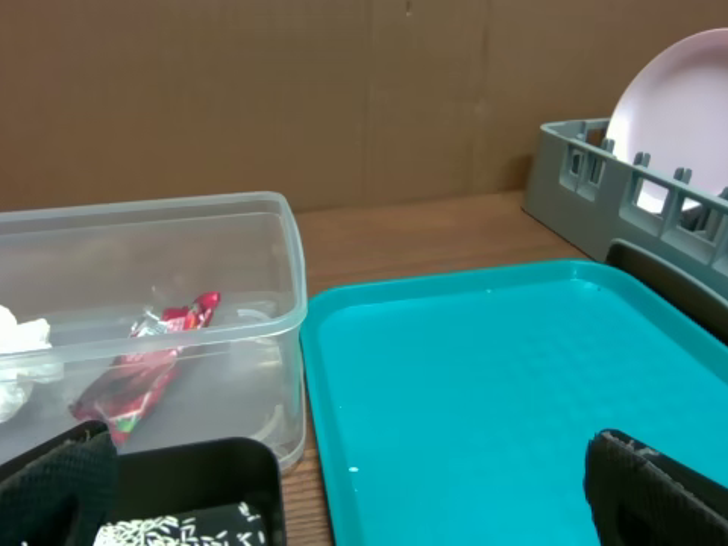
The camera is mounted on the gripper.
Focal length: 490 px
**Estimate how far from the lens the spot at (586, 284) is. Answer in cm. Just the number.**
46.2

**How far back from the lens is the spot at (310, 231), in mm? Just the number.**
574

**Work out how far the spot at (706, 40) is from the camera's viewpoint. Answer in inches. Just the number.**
19.4

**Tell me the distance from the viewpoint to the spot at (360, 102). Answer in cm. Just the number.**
57.2

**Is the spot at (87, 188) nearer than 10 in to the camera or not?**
no

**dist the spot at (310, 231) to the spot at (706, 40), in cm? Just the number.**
45.0

